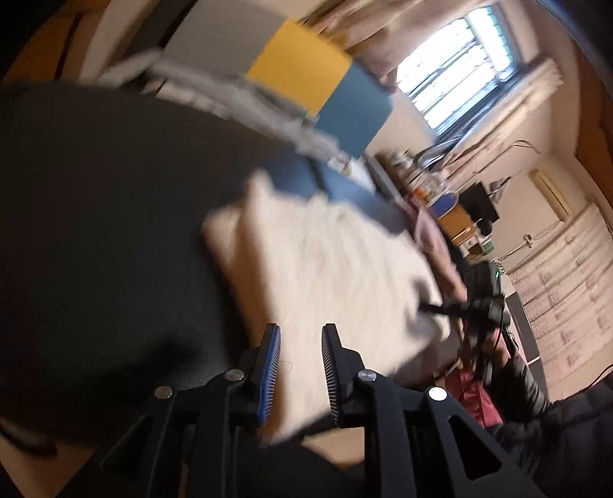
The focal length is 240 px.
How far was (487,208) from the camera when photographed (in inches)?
84.33

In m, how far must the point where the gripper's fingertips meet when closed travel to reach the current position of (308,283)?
0.126

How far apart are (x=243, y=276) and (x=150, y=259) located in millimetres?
91

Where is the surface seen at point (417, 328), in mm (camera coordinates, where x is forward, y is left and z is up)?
(354, -195, -104)

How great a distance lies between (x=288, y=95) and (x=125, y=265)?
0.990 m

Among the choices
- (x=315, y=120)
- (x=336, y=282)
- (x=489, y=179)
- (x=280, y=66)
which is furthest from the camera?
(x=489, y=179)

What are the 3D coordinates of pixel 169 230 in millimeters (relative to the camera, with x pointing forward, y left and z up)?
(211, 134, 37)

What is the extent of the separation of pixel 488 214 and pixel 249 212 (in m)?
3.103

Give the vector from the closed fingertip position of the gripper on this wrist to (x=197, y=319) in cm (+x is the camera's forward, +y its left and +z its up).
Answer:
(5.4, 8.8, -1.0)

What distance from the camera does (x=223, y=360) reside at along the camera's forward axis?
0.585 ft

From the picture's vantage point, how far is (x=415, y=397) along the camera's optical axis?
0.071 metres

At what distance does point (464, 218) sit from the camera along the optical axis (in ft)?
6.808

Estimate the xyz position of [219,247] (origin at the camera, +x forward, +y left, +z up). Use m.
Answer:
(0.229, 0.083, 0.019)

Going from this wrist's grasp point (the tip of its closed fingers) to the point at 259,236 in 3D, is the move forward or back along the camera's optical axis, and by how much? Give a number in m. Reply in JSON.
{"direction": "forward", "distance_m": 0.107}

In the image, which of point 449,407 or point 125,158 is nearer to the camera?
point 449,407

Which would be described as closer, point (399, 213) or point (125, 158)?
point (125, 158)

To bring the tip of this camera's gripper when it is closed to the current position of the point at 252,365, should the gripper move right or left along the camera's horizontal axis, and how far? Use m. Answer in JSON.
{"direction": "left", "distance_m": 0.020}

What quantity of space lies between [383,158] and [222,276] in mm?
1671

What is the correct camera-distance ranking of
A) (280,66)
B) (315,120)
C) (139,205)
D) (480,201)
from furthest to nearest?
(480,201) → (315,120) → (280,66) → (139,205)

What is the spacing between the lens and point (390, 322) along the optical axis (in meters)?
0.312

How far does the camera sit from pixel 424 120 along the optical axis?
1.392m

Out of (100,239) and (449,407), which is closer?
(449,407)

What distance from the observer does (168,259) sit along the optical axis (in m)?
0.195

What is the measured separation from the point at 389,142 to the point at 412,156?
0.864 feet

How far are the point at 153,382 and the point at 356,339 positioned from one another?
21.0 centimetres

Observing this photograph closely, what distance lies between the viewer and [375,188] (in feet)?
3.600

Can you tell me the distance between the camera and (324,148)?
2.806 feet
